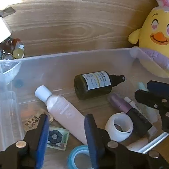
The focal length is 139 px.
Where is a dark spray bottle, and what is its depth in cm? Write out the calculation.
Pixel: (94, 84)
Edges: (96, 71), (102, 95)
Apparent span = √((102 - 96)² + (95 - 71)²) = 25 px
Actual span ≈ 3.9 cm
Distance = focal length × actual span / apparent span = 139 × 3.9 / 25 = 21.7 cm
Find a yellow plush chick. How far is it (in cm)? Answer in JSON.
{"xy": [166, 43], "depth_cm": 23.4}
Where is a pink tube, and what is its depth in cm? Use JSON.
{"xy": [65, 113], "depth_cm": 19.0}
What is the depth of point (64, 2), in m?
0.238
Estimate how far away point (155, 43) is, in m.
0.255
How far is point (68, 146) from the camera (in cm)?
17.0
